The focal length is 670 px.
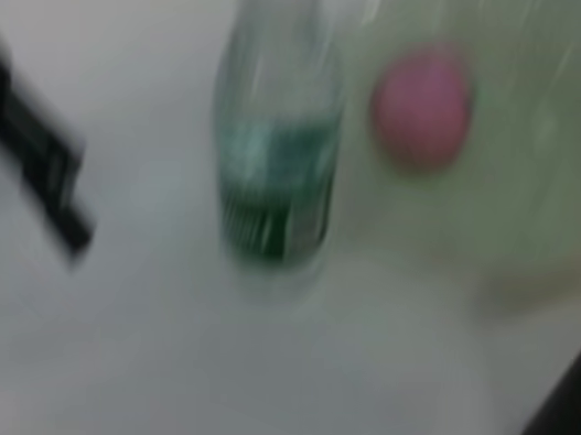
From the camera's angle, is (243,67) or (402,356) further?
(402,356)

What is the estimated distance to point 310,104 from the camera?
0.284 m

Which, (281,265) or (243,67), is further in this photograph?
(281,265)

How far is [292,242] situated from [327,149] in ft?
0.162

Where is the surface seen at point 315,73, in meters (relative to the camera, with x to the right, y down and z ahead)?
(0.011, -0.060, 0.280)

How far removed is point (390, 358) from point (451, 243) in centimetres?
8.8

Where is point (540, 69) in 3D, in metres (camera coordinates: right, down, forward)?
(0.165, -0.097, 0.444)

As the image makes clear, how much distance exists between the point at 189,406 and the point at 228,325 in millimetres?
51

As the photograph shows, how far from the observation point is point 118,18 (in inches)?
21.52

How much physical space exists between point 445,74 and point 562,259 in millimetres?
134

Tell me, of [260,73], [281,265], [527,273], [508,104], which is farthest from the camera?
[508,104]

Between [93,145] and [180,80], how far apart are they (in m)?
0.086

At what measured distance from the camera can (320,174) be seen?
1.002ft

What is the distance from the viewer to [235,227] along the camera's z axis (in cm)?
32.0

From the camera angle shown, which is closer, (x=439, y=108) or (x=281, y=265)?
(x=281, y=265)

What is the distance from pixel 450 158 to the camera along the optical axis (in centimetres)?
40.3

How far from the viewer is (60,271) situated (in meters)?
0.392

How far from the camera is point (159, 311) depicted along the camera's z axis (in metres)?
0.376

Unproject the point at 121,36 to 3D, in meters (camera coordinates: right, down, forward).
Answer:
(-0.132, -0.141, 0.531)

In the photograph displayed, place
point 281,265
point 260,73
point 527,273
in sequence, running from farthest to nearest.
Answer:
1. point 527,273
2. point 281,265
3. point 260,73

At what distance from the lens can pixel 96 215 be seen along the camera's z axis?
0.419 m

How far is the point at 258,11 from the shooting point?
249 millimetres

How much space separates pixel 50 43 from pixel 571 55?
14.87 inches
